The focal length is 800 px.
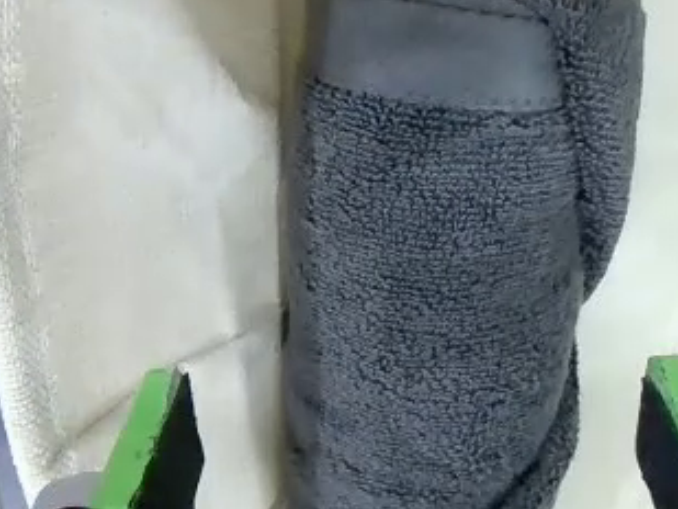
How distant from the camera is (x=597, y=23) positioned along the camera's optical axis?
0.527ft

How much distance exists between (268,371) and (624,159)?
0.127 metres

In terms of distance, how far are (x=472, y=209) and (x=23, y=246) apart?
3.75 inches

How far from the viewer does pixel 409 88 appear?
16.3 centimetres

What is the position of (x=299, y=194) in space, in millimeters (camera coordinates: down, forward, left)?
(-14, 191, 10)

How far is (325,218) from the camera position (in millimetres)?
186

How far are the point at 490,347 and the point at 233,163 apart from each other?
3.37 inches

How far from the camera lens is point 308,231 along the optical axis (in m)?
0.192

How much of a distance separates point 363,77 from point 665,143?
0.107 m

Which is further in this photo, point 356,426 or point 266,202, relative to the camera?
point 266,202

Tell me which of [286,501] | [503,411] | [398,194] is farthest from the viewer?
[286,501]

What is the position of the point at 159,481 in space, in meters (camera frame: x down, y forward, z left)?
(0.036, 0.121, 0.029)

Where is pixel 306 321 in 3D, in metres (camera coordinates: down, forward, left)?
(0.017, 0.204, 0.009)

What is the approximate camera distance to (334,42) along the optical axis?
0.168m

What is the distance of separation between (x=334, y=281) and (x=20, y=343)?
2.94 inches

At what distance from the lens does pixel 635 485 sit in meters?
0.269

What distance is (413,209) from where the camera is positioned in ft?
0.572

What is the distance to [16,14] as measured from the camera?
134 millimetres

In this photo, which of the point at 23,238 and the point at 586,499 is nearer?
the point at 23,238

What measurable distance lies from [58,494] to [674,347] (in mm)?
201

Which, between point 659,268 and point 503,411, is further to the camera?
point 659,268

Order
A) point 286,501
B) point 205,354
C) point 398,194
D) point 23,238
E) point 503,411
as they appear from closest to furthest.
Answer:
point 23,238
point 398,194
point 503,411
point 205,354
point 286,501

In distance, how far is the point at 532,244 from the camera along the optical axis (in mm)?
179
